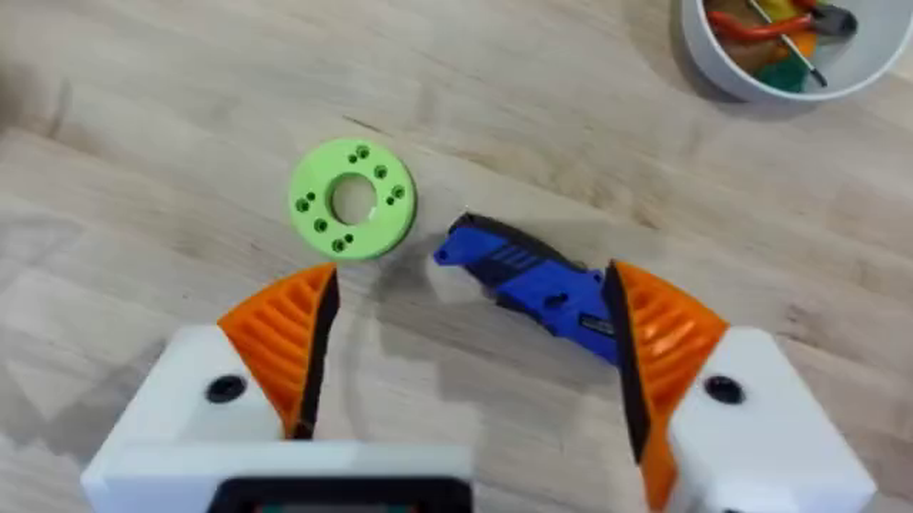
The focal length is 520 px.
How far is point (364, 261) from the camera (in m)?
0.394
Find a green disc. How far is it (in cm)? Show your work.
Position in the image: (347, 157)
Edge pixels: (308, 155), (395, 243)
Apparent size = √((395 − 308)² + (243 − 155)²) = 124 px
True size ≈ 8.9 cm
Depth = focal length × true size / apparent size = 520 × 8.9 / 124 = 37.3 cm
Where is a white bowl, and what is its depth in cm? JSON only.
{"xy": [853, 61], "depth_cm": 36.4}
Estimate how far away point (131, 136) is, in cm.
38.6
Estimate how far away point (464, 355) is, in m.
0.396
